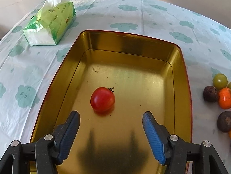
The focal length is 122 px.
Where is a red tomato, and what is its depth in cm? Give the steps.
Pixel: (102, 98)
Opposite edges: (90, 99), (114, 102)
Size in the image = sqrt((114 - 90)^2 + (102 - 99)^2) = 24 px
Real size: about 3.3 cm
Depth = focal length * real size / size in the image = 122 * 3.3 / 24 = 16.8 cm
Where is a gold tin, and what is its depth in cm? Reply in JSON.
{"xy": [127, 45], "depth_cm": 20.6}
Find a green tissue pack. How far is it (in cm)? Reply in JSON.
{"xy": [50, 25], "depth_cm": 22.3}
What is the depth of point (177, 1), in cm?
51.7
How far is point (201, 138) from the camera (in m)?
0.143
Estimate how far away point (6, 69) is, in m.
0.223
